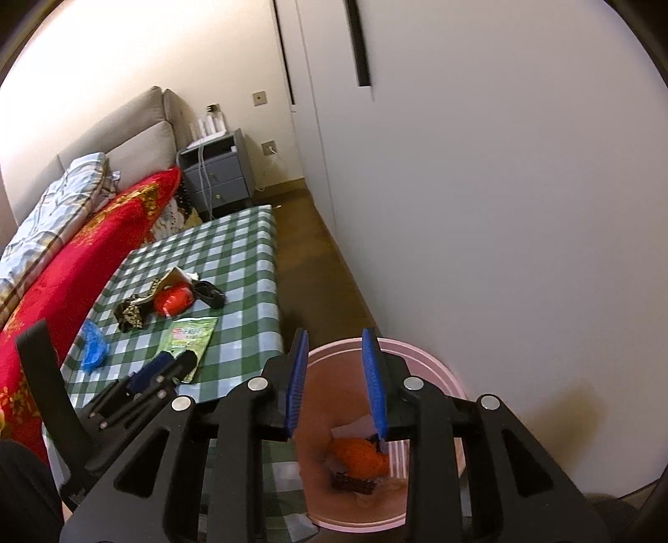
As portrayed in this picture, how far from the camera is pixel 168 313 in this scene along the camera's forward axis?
0.363m

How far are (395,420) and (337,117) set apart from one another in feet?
1.759

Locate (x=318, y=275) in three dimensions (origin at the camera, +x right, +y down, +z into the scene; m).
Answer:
(-0.057, 0.004, 0.963)

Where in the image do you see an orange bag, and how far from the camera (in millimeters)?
[359, 457], 354 millimeters

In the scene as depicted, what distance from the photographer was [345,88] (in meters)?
0.350

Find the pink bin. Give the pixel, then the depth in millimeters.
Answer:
(426, 359), 301 millimeters

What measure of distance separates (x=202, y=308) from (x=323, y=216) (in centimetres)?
81.6

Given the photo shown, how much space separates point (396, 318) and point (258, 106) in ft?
4.936

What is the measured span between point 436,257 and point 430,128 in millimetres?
135

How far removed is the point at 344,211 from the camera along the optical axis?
2.209ft

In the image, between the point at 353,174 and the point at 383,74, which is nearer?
the point at 383,74

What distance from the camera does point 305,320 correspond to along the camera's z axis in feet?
2.668

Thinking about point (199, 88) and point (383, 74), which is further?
point (199, 88)

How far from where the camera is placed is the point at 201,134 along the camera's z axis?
1.277m

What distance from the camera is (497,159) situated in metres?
0.132

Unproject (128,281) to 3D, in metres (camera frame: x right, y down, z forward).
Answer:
(-0.527, 0.018, 0.501)

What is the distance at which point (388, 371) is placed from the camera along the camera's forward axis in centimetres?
8.8

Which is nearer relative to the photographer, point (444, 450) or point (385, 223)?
point (444, 450)

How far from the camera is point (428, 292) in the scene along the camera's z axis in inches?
11.97
